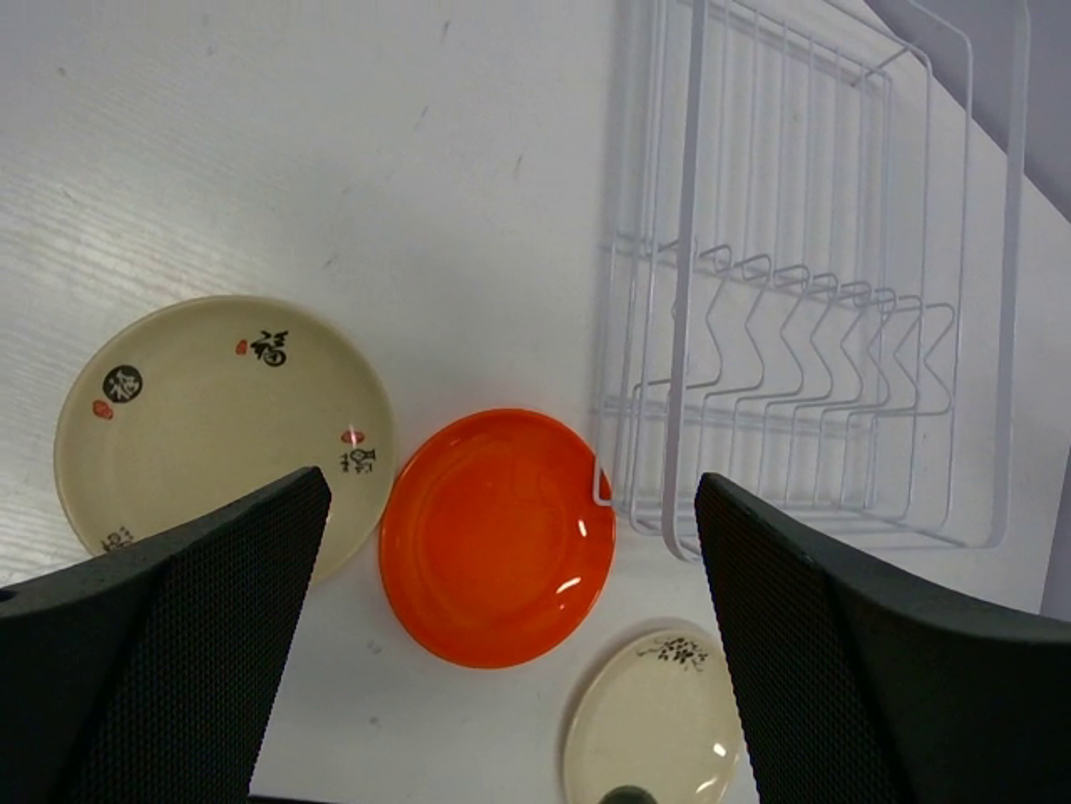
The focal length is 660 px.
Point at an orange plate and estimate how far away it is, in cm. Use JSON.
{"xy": [496, 543], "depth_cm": 38.5}
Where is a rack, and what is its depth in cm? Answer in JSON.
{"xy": [809, 317], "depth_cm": 51.1}
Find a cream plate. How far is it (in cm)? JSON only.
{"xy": [218, 394], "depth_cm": 32.0}
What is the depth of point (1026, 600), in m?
0.655
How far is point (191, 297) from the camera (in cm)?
31.8
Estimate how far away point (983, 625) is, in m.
0.065
